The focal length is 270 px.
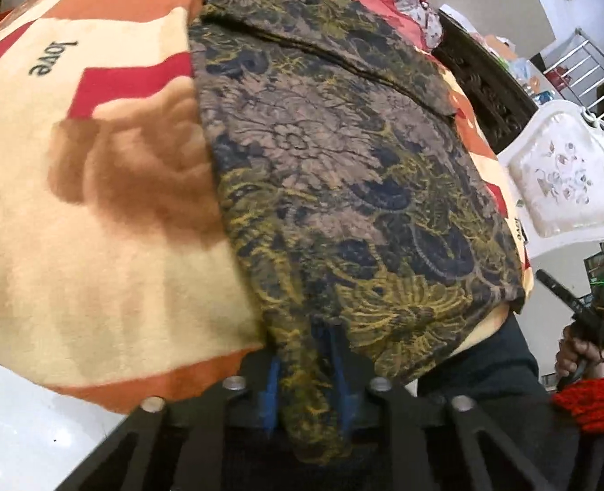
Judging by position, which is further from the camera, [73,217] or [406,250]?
[406,250]

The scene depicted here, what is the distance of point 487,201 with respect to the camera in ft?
1.014

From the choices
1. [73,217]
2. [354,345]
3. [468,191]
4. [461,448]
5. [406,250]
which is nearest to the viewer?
[461,448]

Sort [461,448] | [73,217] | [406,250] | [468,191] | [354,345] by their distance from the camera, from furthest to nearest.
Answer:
[468,191] > [406,250] > [354,345] > [73,217] > [461,448]

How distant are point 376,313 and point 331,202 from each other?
0.069 meters

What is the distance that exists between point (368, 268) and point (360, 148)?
4.09 inches

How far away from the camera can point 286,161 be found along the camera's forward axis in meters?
0.155

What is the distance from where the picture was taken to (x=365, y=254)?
5.97 inches

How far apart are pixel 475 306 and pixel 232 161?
198mm

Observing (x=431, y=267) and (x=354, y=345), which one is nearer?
(x=354, y=345)

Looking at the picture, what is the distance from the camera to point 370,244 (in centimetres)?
15.7

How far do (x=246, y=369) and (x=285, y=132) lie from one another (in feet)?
0.466

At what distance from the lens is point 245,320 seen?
0.113 meters

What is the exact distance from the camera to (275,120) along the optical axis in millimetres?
167

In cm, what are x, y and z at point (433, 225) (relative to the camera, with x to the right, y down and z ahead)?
(10.5, -1.8, 19.8)

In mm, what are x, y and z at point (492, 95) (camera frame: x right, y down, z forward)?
(920, -751, 926)

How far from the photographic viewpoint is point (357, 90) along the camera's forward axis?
0.249m

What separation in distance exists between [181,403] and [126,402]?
34mm

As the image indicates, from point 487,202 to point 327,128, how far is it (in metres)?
0.262

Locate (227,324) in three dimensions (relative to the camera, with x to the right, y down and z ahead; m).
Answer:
(-0.032, 0.033, 0.109)

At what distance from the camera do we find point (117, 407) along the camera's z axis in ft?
0.236

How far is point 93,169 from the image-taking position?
94 mm
